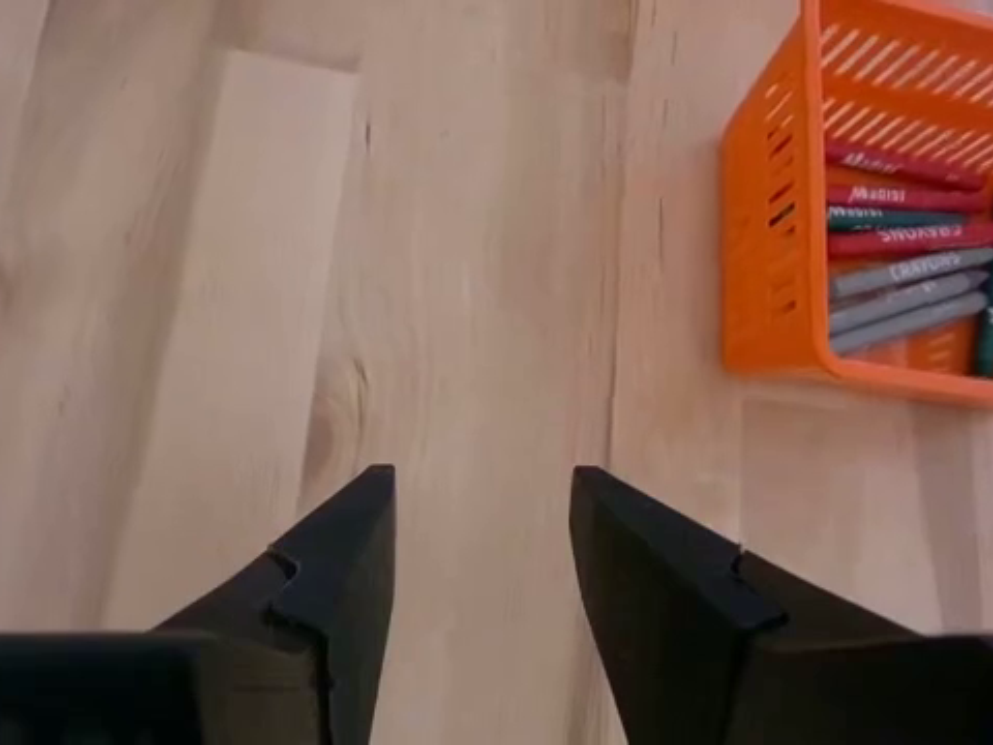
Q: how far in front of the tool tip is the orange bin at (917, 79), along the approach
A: 0.137 m.
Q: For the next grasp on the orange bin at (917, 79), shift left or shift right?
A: Right.
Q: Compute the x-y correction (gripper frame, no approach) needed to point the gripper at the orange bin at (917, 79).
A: 0.145 m to the right / 0.070 m up.
